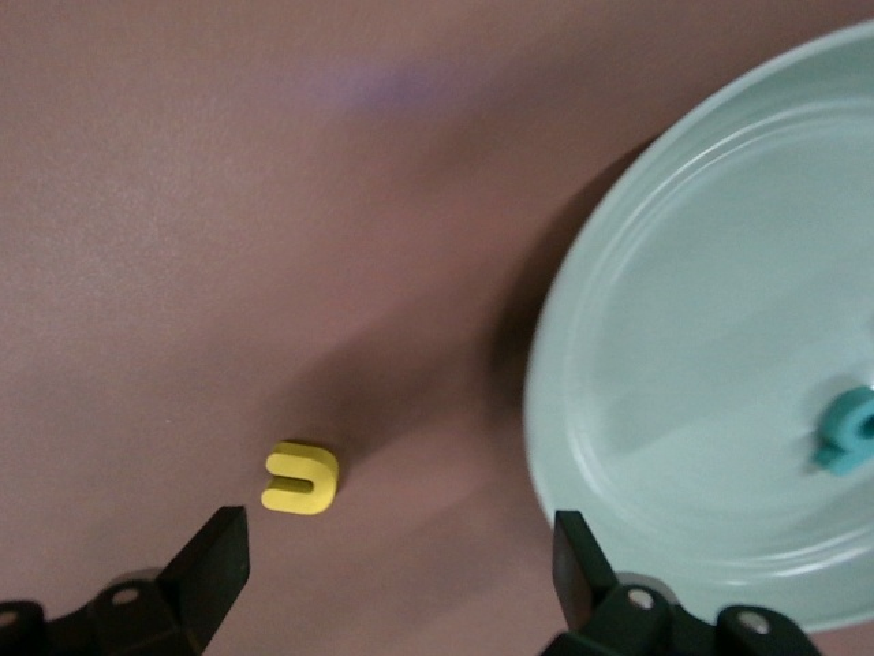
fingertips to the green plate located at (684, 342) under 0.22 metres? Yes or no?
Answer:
Yes.
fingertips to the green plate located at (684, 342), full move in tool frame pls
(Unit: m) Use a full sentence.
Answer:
In the end effector's own frame, reaching the green plate located at (684, 342) takes a move of 0.092 metres to the right, 0.054 metres up and 0.017 metres forward.
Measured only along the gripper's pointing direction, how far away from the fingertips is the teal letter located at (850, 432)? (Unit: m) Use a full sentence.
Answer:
The approach-axis offset between the TCP and the teal letter located at (850, 432) is 0.022 metres.
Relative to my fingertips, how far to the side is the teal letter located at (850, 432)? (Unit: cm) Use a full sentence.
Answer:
The lateral offset of the teal letter located at (850, 432) from the gripper fingertips is 15.6 centimetres to the right.
